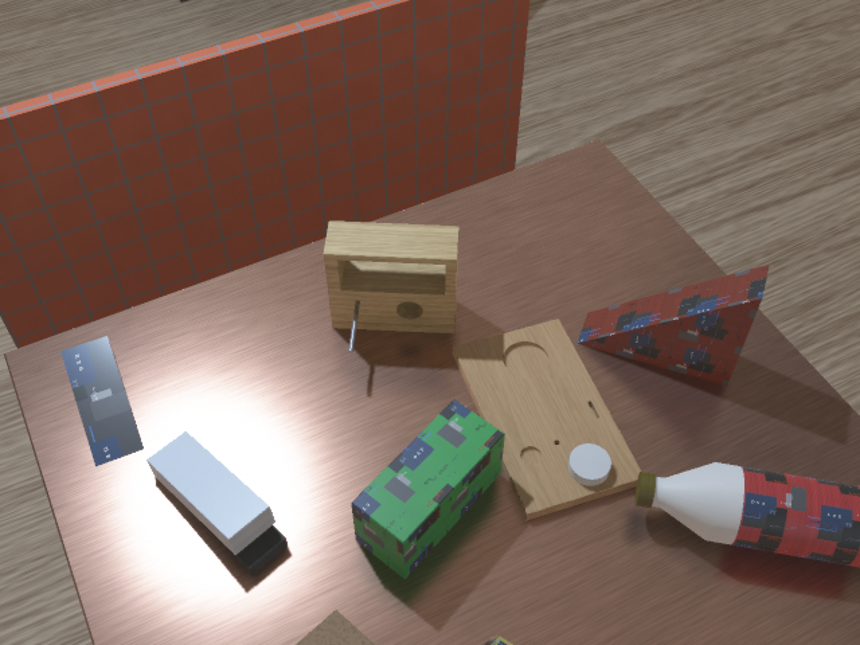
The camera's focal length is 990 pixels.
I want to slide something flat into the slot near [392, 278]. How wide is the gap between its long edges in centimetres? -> 4.4 cm
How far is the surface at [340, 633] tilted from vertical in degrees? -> 72 degrees
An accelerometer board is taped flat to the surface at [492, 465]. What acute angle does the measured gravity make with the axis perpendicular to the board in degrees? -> 90 degrees
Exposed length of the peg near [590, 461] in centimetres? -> 1.1 cm
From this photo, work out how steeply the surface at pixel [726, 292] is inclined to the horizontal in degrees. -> 41 degrees
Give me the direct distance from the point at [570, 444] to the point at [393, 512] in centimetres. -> 19.9 cm
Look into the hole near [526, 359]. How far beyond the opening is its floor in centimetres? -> 0.5 cm
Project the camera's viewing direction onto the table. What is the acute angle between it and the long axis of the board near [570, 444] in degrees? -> 19 degrees
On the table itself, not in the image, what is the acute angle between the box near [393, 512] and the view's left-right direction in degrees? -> 50 degrees
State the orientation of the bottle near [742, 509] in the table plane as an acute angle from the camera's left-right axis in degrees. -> 11 degrees
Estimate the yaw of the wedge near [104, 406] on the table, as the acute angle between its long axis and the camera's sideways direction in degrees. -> 66 degrees
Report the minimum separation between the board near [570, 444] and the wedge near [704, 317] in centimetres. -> 0.9 cm
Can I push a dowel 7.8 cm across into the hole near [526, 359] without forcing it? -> No
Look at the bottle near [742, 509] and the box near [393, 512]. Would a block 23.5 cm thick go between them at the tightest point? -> No
